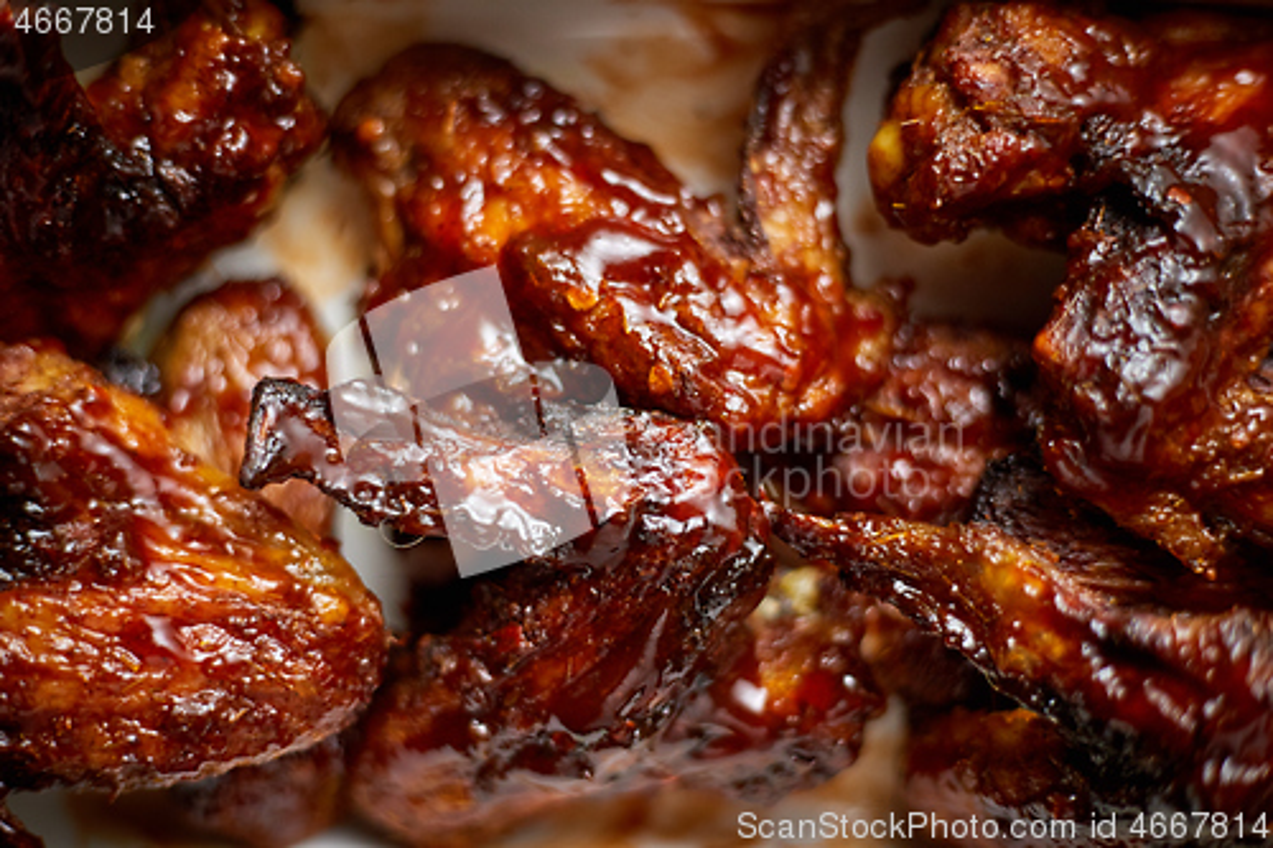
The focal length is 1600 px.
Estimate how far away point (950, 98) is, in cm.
24.3
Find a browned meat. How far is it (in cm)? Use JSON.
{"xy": [614, 238], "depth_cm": 25.0}
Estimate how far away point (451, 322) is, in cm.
25.5
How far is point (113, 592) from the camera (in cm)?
23.6
